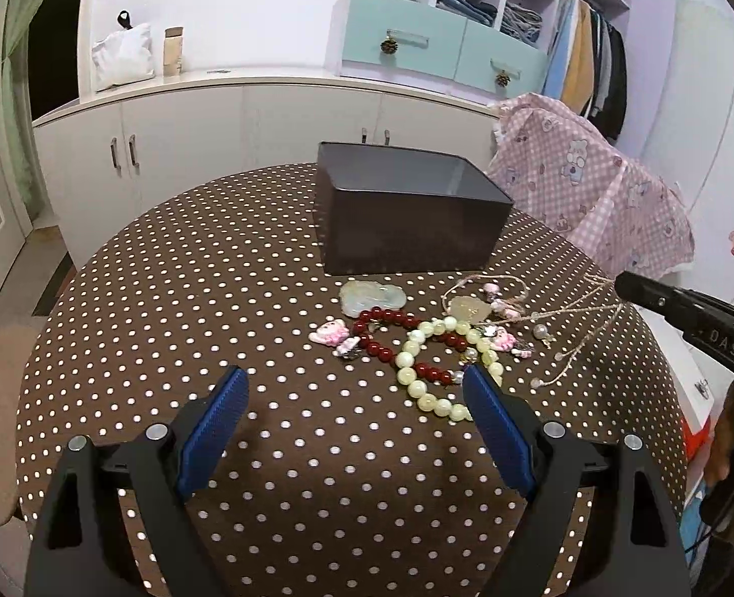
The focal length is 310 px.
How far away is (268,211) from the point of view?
0.874 feet

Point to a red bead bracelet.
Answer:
(389, 326)

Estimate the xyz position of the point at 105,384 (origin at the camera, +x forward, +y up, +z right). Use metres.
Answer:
(0.124, -0.051, -0.145)

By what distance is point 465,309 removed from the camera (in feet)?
0.694

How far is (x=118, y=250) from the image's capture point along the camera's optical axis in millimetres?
198

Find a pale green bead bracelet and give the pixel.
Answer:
[430, 377]

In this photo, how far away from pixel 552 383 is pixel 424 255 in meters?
0.133

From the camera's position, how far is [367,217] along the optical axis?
0.632 feet

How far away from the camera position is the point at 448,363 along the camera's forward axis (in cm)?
18.4

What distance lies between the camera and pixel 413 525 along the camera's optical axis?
0.113m

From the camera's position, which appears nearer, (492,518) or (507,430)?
(507,430)

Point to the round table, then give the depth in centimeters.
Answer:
(203,301), 18.2 centimeters

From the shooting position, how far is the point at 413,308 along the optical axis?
213mm

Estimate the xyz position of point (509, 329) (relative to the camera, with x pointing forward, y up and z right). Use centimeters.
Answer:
(21.2, -2.4, 10.5)

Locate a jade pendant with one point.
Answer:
(372, 296)

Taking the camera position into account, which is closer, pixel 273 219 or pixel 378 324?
pixel 378 324

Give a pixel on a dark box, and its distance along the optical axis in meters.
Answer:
[407, 215], 0.199 meters

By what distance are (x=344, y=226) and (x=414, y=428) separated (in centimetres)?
12.6

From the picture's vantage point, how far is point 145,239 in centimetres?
21.2

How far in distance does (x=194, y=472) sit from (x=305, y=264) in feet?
0.580

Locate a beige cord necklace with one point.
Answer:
(572, 311)

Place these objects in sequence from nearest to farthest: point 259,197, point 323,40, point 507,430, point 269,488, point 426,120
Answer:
point 507,430
point 269,488
point 259,197
point 426,120
point 323,40

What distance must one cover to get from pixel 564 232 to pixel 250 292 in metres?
0.815
